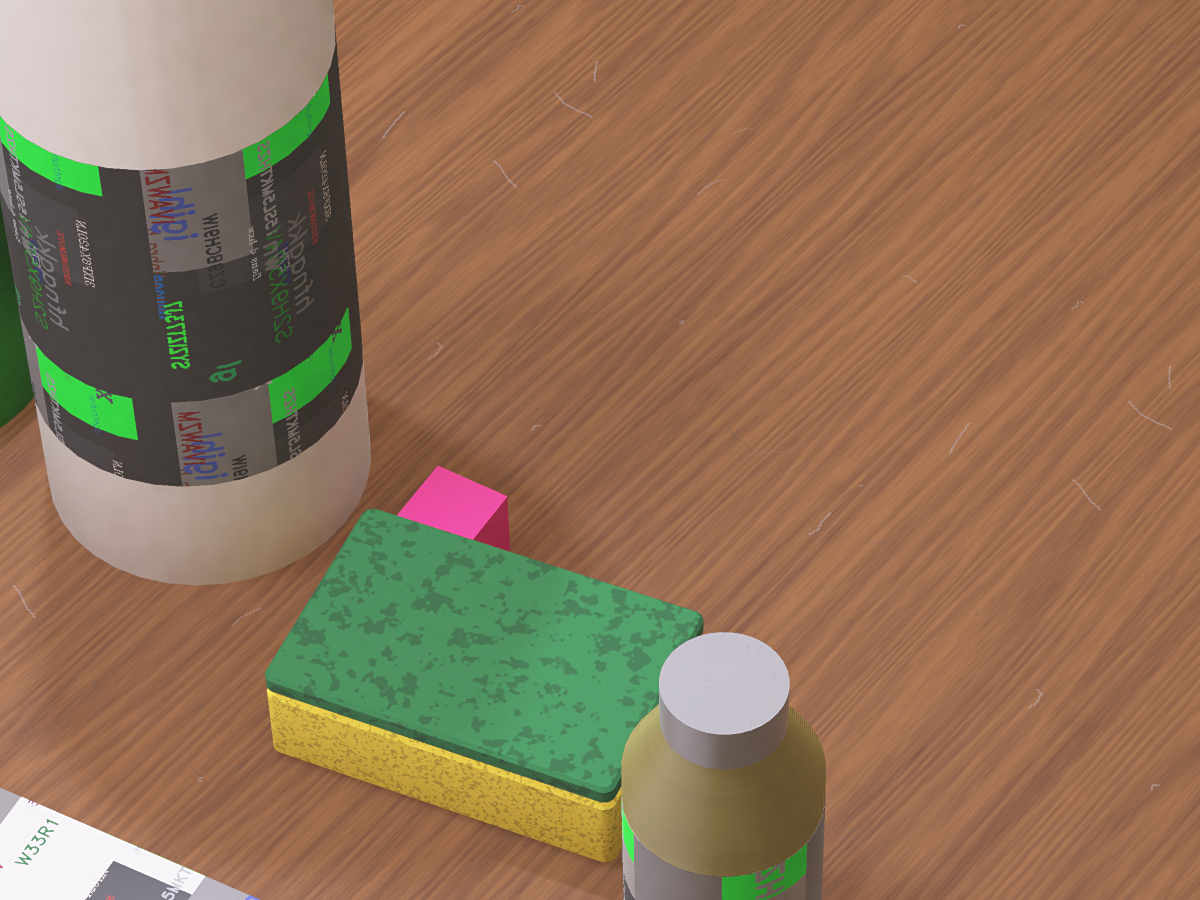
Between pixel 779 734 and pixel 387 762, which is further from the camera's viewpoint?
pixel 387 762

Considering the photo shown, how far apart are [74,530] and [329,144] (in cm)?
15.1

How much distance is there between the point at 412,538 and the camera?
3.647 ft

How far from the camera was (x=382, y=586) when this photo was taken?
3.612 feet

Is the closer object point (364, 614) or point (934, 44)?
point (364, 614)

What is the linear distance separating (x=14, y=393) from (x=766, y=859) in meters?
0.290

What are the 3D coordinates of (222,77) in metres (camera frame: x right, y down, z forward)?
(-0.089, -0.088, 1.012)

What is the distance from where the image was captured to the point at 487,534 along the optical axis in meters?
1.132

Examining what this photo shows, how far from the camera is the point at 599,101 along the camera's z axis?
1.264m

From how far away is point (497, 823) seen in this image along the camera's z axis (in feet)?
3.562

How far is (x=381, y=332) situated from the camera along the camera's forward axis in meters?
1.204

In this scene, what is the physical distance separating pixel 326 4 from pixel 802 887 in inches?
9.47

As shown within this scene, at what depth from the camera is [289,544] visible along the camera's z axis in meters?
1.142

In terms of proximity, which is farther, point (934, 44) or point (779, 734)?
point (934, 44)

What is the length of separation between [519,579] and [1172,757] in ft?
0.568

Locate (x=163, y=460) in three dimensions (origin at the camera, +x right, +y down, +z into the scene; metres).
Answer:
(-0.112, 0.003, 1.107)

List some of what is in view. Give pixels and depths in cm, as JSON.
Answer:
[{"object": "sponge", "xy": [474, 680], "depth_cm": 108.0}]

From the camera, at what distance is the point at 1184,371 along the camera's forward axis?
3.901 feet
